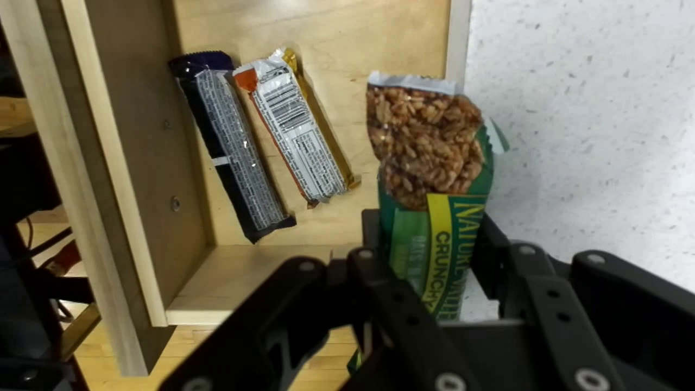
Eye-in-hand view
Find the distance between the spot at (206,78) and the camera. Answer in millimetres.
291 mm
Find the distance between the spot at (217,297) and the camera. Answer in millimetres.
300 mm
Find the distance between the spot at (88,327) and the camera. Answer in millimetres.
326 mm
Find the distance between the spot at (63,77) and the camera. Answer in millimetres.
206 mm
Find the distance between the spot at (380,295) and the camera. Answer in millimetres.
97 mm
